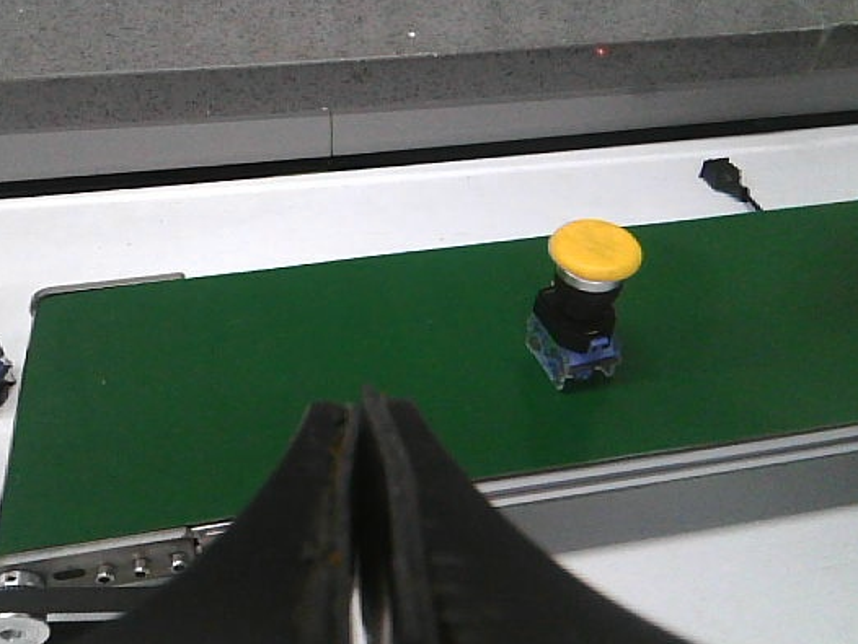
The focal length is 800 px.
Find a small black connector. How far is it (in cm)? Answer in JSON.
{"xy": [721, 175], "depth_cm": 59.9}
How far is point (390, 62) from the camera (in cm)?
56.4
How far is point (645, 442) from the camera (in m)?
0.350
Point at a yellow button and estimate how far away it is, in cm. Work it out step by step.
Location: (594, 250)
Edge pixels: (550, 250), (640, 250)
Apparent span = 640 - 550 = 90 px
True span: about 3.7 cm
Depth = focal length * true span / apparent span = 800 * 3.7 / 90 = 32.9 cm
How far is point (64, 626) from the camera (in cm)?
30.7
